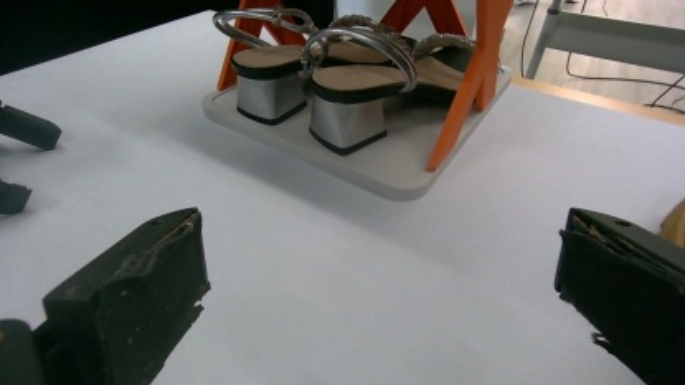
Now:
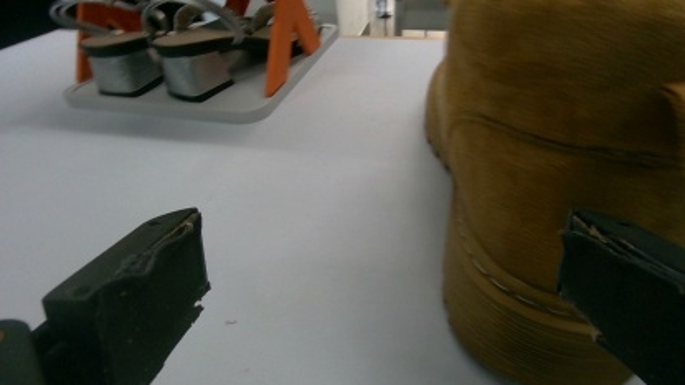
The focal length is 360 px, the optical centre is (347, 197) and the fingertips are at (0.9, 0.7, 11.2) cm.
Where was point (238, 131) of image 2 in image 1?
[381, 206]
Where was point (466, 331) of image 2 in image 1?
out of view
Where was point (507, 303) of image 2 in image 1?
out of view
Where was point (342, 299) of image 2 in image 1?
out of view
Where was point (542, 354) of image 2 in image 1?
out of view
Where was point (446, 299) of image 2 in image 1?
out of view
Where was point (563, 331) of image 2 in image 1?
out of view
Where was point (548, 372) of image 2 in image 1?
out of view
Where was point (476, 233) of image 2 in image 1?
out of view
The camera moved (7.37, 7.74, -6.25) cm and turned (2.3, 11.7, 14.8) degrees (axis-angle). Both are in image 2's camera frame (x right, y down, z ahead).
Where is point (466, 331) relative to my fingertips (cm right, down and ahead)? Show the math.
In image 1: out of view, so can't triangulate
Estimated depth ≈ 15.5 cm
Right of the camera = (x - centre x) × depth / focal length = (466 - 347) × 15.5 / 360 = 5.1 cm
Down from the camera = (y - centre y) × depth / focal length = (331 - 197) × 15.5 / 360 = 5.8 cm
From the fingertips = (right, down, depth) - fingertips = (5.1, 5.8, 15.5) - (0.9, 0.7, 11.2) = (4.2, 5.1, 4.3) cm
Would closing now pinch that exact spot? no
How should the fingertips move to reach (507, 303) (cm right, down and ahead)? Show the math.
In image 1: out of view, so can't triangulate
Estimated depth ≈ 12.9 cm
Right of the camera = (x - centre x) × depth / focal length = (507 - 347) × 12.9 / 360 = 5.7 cm
Down from the camera = (y - centre y) × depth / focal length = (303 - 197) × 12.9 / 360 = 3.8 cm
From the fingertips = (right, down, depth) - fingertips = (5.7, 3.8, 12.9) - (0.9, 0.7, 11.2) = (4.8, 3.1, 1.7) cm
Would closing now pinch that exact spot? no
